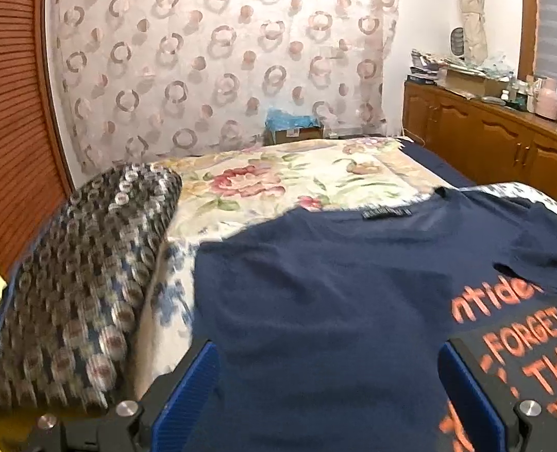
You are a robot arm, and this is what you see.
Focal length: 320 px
depth separation the surface at (546, 297) to the surface at (330, 53):
166 cm.
the surface at (327, 448) range from camera:
14 cm.
the surface at (556, 392) camera distance:
13 cm.
measured distance the surface at (134, 431) to the surface at (93, 142):
223 cm.
